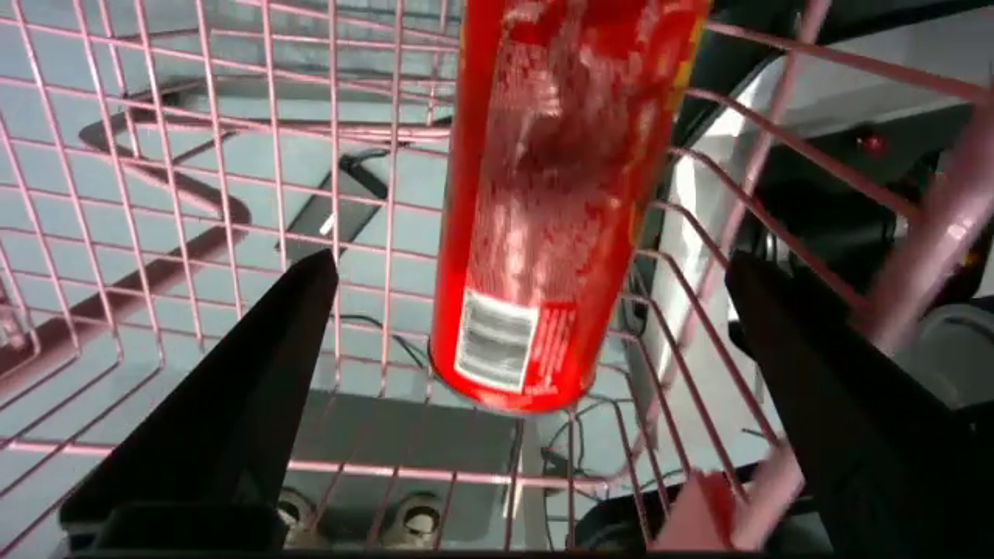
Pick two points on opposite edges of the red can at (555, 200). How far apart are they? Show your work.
Actual size ≈ 5.7 cm
Endpoints: (448, 190), (645, 210)
Size in the image = √((645 − 448)² + (210 − 190)²) = 198 px
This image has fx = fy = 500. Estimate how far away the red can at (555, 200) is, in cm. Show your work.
Distance from the camera = focal length × actual size ÷ size in the image = 500 × 5.7 ÷ 198 = 14.4 cm
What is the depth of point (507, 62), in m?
0.119
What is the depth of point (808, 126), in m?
0.558
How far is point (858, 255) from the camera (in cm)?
65.9
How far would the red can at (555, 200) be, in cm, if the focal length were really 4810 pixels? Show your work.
Distance from the camera = focal length × actual size ÷ size in the image = 4810 × 5.7 ÷ 198 = 138.5 cm
